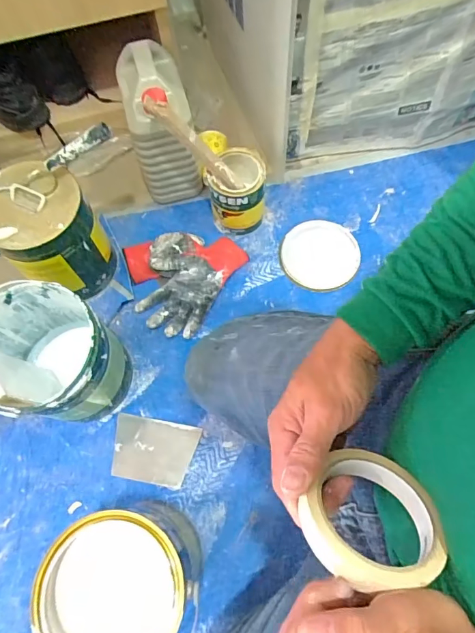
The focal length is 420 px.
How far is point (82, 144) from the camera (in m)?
0.611
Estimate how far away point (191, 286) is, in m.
0.765
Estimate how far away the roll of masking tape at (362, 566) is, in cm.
28.7
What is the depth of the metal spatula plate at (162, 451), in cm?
70.1
